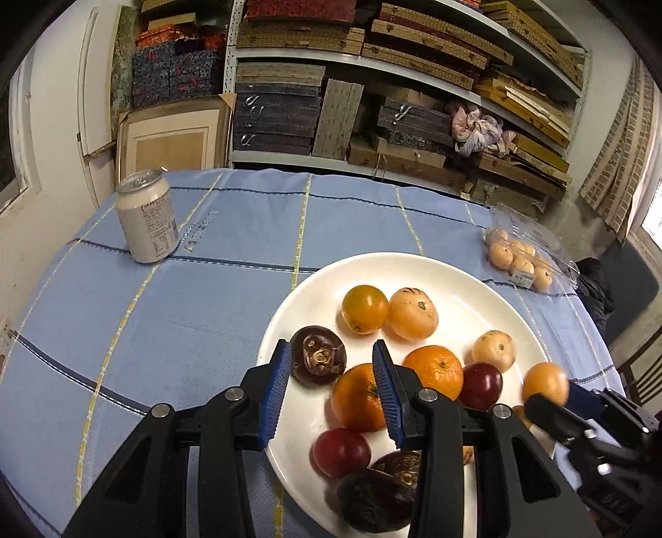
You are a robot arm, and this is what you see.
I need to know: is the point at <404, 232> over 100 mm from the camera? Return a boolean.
True
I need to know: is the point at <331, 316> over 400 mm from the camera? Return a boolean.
False
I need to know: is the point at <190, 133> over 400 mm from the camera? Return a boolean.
True
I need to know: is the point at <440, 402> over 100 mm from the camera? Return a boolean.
False
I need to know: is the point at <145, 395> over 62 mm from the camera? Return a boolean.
True
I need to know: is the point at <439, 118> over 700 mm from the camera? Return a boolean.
True
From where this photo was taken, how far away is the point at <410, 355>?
162 mm.
